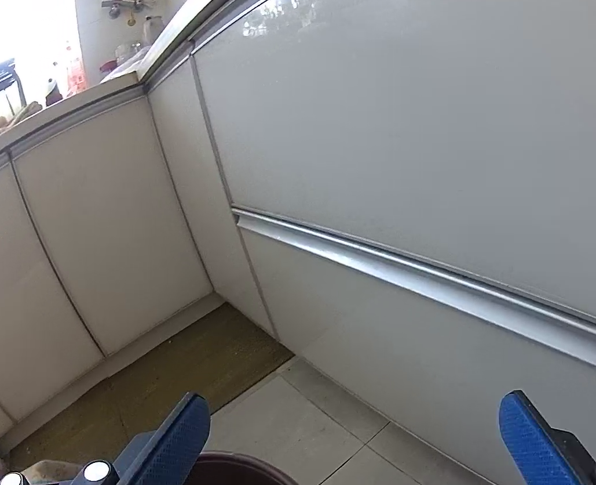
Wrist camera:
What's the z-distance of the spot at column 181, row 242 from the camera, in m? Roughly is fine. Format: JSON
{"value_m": 1.02}
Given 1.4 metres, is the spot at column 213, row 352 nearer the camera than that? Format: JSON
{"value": true}
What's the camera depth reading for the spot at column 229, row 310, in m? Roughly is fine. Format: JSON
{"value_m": 1.14}
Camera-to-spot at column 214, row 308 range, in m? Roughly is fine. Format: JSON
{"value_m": 1.15}
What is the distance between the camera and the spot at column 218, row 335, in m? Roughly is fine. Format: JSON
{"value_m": 1.03}
